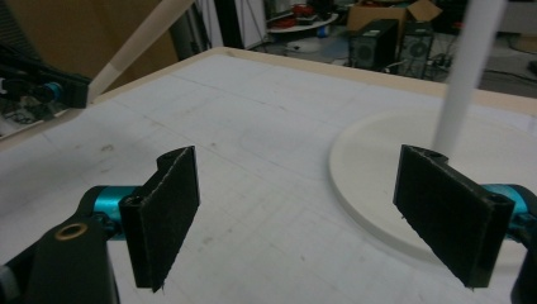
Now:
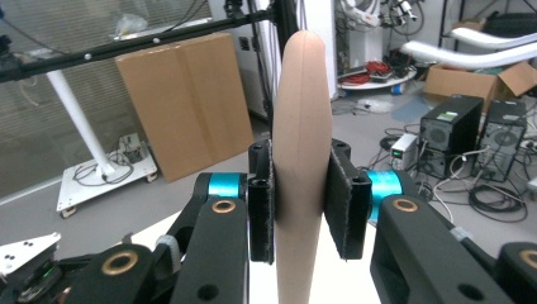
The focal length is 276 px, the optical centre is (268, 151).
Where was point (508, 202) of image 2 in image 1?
hidden
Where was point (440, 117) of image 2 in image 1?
[365, 34]
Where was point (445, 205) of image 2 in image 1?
hidden
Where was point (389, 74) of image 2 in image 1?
[314, 16]
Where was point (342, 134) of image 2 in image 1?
hidden
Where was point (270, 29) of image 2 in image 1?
out of view
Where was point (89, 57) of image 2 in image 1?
out of view
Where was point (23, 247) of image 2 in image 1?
out of view
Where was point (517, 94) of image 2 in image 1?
[421, 24]
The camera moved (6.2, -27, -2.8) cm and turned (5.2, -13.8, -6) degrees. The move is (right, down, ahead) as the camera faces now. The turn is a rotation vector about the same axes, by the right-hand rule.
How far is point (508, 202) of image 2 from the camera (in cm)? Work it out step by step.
In image 1: hidden, so can't triangulate
Depth ≈ 137.3 cm
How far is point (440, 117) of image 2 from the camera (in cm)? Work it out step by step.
In image 1: (365, 34)
Lens distortion: small
Without the rotation = (365, 34) rotated by (-5.2, 13.8, 6) degrees = (455, 65)
Parallax in y = 65 - 117 = -52 px
Pixels from centre = 65 - 151 = -86 px
Depth = (focal length × move down - pixels from centre × move ahead) / parallax = (276 × (-27) - (-86) × (-2.8)) / (-52) = (-7452 - 240.8) / (-52) = -7692.8 / (-52) = 147.9 cm
